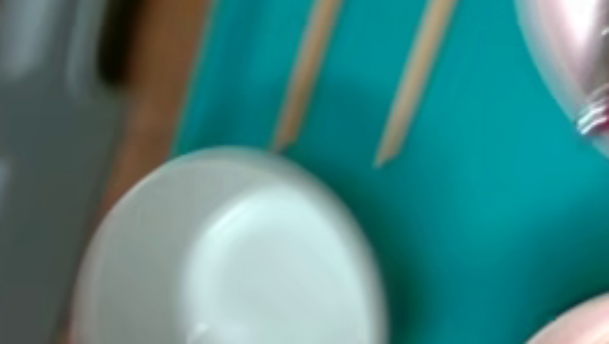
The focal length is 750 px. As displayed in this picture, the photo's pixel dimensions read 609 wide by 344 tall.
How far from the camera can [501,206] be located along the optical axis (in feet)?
0.865

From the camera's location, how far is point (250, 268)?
0.306m

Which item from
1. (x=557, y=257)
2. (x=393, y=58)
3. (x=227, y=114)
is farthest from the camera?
(x=227, y=114)

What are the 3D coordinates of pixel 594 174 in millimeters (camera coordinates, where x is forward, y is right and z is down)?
(249, 100, 1)

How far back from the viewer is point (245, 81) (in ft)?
1.031

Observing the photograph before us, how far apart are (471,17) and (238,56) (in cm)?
9.9

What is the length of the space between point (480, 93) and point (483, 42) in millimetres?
19

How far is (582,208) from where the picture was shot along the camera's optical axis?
25.0cm

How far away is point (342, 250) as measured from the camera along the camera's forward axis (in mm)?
282

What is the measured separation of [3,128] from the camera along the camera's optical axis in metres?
0.299

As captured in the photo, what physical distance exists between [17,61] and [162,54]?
6.4 centimetres

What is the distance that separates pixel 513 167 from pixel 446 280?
49 millimetres

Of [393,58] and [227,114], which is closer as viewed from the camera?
[393,58]

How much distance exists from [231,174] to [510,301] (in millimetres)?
112

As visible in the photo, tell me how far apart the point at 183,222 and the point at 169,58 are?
78mm

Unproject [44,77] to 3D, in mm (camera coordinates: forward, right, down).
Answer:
(305, -99, -37)

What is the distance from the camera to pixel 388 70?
0.284 meters

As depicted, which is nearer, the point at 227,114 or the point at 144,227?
the point at 144,227

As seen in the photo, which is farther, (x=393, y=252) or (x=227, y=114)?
(x=227, y=114)

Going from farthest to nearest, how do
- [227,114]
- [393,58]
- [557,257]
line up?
[227,114] > [393,58] > [557,257]

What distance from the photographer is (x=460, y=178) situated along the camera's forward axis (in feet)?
0.890

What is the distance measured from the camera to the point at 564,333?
218 mm

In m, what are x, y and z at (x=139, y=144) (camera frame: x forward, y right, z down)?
(0.343, -0.071, -0.013)
